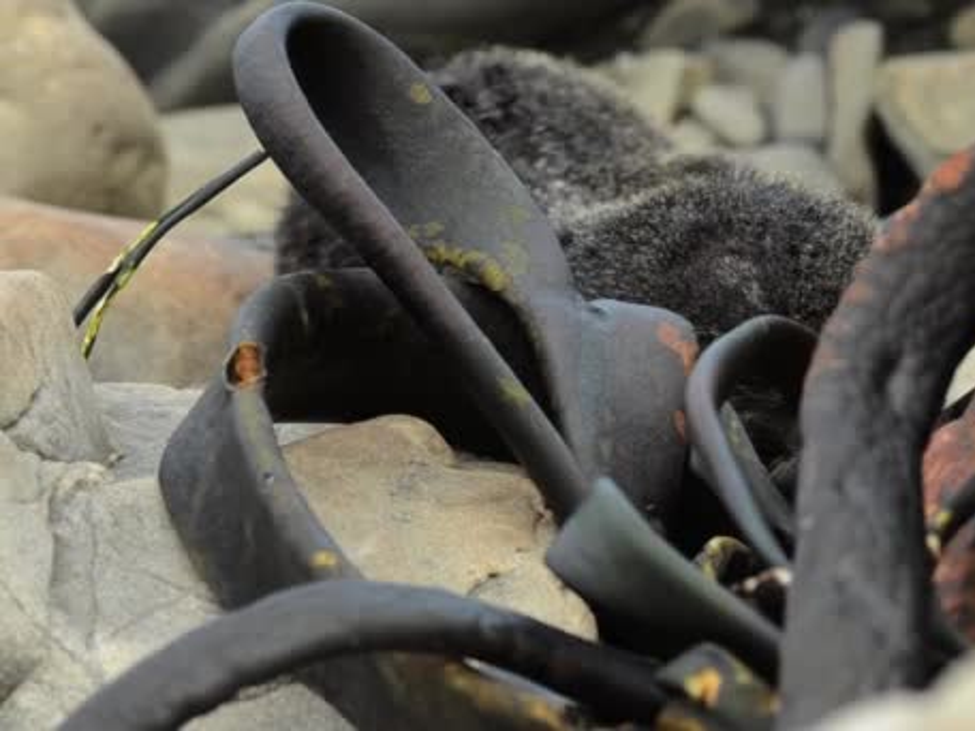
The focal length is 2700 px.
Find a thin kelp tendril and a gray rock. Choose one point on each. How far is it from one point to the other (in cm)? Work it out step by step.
Thin kelp tendril: at (146, 246), depth ~ 169.2 cm
Gray rock: at (435, 516), depth ~ 147.3 cm
Gap in the image plane ~ 25.2 cm
Depth gap = 169.2 - 147.3 = 21.9 cm
Distance = sqrt(gap in the image plane**2 + depth gap**2) = sqrt(25.2**2 + 21.9**2) = 33.4 cm
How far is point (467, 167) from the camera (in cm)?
154.6
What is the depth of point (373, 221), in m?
1.411
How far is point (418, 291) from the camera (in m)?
1.420
